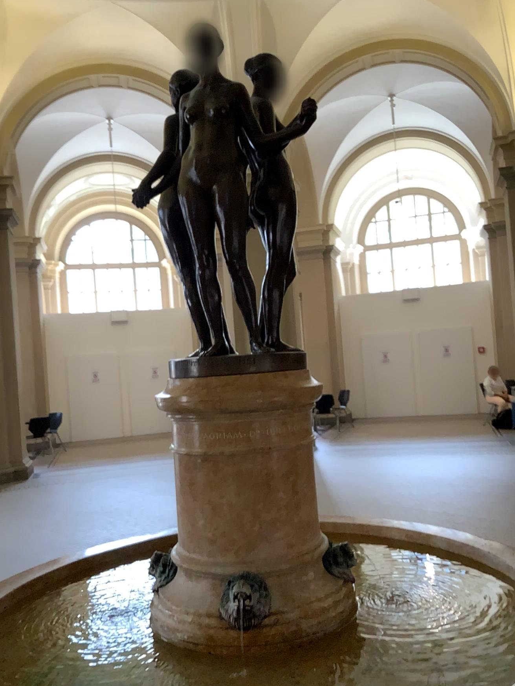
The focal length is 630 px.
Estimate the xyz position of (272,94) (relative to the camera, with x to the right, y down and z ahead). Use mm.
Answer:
(50, -821, 2093)

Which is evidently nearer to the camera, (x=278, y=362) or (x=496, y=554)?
(x=278, y=362)

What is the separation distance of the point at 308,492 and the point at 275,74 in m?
1.36

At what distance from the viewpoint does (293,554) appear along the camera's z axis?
6.01 ft

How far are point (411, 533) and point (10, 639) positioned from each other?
1534mm

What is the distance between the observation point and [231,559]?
5.87 feet

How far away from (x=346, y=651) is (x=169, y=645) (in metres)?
0.51

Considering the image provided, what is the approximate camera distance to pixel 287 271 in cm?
209

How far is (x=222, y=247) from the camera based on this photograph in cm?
185

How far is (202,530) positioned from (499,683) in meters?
0.85

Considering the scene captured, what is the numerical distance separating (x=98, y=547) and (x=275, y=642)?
1.18 m

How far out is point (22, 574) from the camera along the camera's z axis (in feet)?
7.61

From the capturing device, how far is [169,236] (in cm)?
213

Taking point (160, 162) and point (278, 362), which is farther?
point (160, 162)

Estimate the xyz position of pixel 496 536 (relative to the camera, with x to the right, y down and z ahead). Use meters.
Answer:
(1.38, 1.11, 3.62)

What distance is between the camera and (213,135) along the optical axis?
1.85 metres

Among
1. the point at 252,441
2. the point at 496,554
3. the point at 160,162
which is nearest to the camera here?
the point at 252,441

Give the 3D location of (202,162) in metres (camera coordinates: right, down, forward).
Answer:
(-0.16, -0.53, 1.84)

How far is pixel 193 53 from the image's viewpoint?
1906mm

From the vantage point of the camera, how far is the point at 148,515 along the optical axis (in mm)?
4818

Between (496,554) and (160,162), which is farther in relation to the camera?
(496,554)

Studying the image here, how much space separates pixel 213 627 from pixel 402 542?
109 cm

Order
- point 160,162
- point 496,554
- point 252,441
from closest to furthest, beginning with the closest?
point 252,441 → point 160,162 → point 496,554
